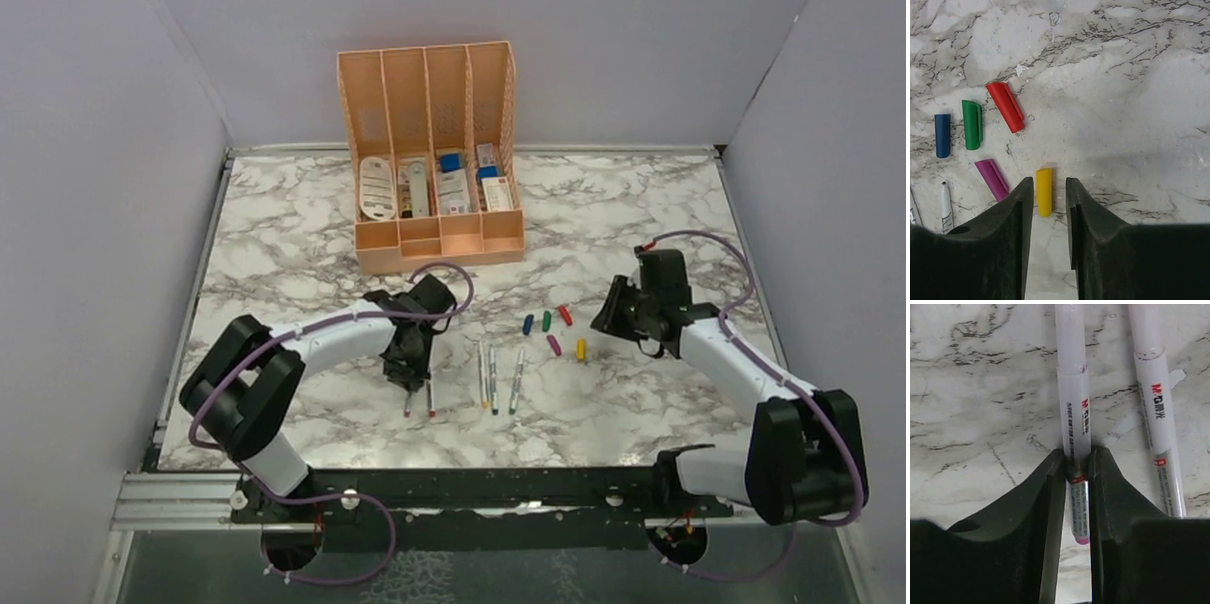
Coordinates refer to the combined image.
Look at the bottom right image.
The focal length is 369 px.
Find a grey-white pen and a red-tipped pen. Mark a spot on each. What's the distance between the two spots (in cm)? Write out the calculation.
Grey-white pen: at (1073, 376), depth ≈ 11.7 cm
Red-tipped pen: at (1153, 395), depth ≈ 12.4 cm
Gap across the image ≈ 2.7 cm
Depth gap = 12.4 − 11.7 = 0.7 cm
Distance = √(gap across the image² + depth gap²) = √(2.7² + 0.7²) = 2.8 cm
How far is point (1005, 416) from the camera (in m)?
0.135
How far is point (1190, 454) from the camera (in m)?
0.153
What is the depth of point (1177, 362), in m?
0.123
